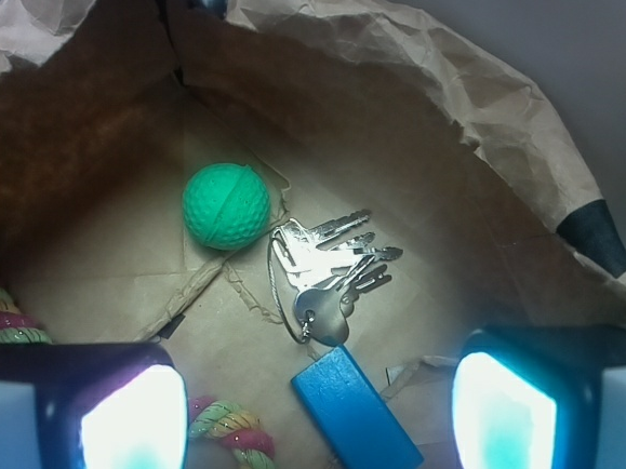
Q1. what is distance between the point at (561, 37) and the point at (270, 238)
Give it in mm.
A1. 141 millimeters

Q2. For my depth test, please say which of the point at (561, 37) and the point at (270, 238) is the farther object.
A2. the point at (270, 238)

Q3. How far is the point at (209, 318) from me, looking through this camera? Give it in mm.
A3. 171 millimeters

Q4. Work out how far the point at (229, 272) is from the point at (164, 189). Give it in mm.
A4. 56 millimeters

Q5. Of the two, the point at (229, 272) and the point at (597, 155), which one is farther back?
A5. the point at (229, 272)

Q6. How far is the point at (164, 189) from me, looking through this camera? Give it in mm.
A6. 183 millimeters

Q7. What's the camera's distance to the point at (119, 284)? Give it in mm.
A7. 166 millimeters

